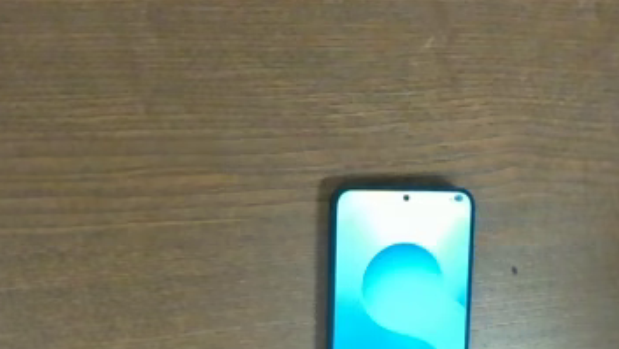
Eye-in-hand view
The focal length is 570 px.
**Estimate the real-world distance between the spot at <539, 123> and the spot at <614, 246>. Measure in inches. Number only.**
3.4

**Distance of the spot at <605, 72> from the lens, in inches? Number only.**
13.0

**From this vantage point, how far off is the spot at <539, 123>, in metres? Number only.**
0.319

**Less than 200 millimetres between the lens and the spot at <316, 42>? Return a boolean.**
False

